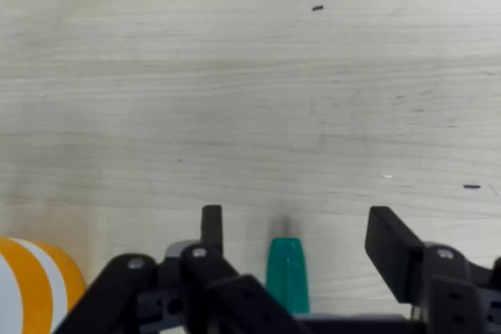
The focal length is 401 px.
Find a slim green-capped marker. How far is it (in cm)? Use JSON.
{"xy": [288, 276], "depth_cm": 19.4}
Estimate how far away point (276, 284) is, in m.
0.20
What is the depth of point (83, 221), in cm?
22.4
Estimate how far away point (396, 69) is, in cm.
22.0
